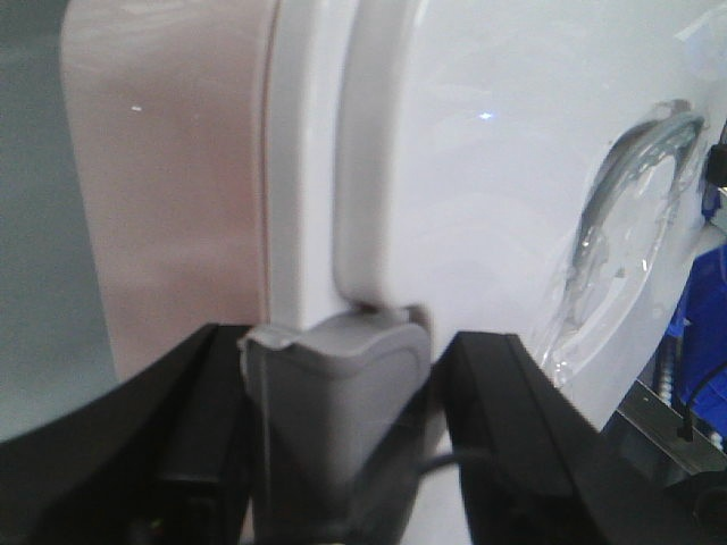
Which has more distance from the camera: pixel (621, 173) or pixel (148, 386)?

pixel (621, 173)

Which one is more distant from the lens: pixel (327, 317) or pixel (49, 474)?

pixel (327, 317)

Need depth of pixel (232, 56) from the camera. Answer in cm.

8.7 cm

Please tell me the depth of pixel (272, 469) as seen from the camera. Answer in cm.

9.9 cm

